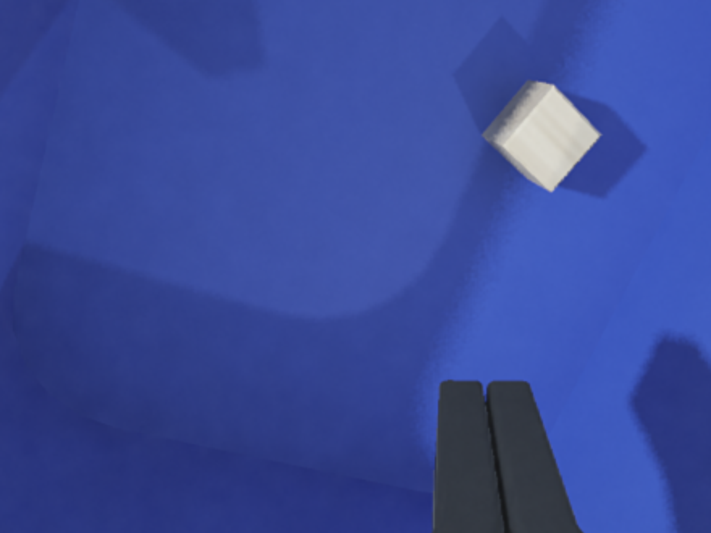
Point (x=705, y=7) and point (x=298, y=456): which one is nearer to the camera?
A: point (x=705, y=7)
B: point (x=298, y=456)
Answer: A
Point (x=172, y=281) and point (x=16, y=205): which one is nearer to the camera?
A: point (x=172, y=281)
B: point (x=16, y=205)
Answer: B
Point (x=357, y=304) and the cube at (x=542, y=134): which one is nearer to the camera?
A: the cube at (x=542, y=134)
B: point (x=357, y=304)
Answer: A
